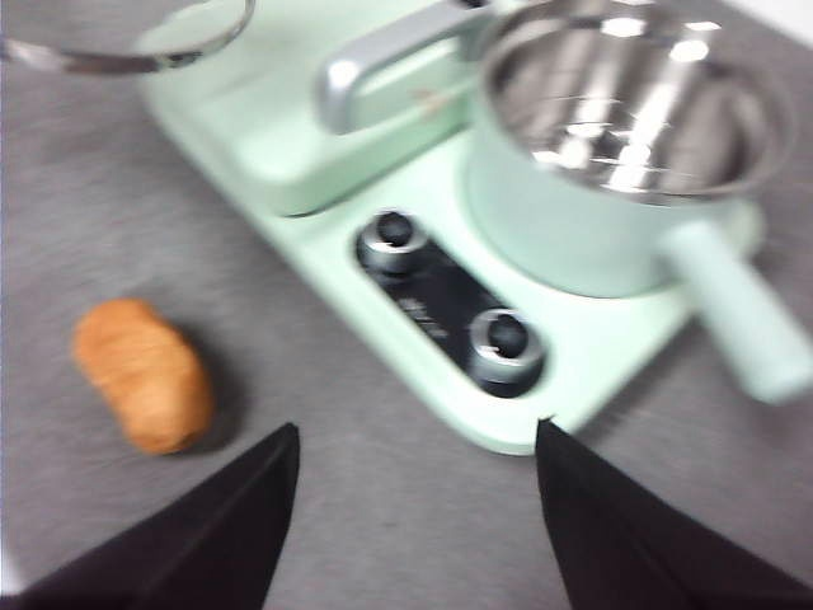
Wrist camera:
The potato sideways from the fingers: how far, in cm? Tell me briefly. From here, 13.5 centimeters to the left.
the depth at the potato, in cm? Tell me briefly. Roughly 29.1 centimeters.
